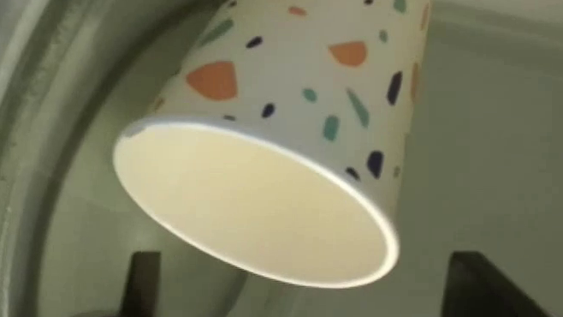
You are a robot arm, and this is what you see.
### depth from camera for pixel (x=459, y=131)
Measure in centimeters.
Measured from the camera, pixel (x=459, y=131) is 40.6 centimeters away.

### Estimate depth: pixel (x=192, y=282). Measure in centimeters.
The camera sees pixel (x=192, y=282) at a depth of 28.8 centimeters.

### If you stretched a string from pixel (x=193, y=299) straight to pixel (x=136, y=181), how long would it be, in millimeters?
The 3D distance between pixel (x=193, y=299) and pixel (x=136, y=181) comes to 119 millimeters.

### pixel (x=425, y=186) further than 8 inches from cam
yes

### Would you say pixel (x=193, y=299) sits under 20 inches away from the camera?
yes

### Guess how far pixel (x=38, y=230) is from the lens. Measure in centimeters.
The distance from the camera to pixel (x=38, y=230) is 17.9 centimeters.

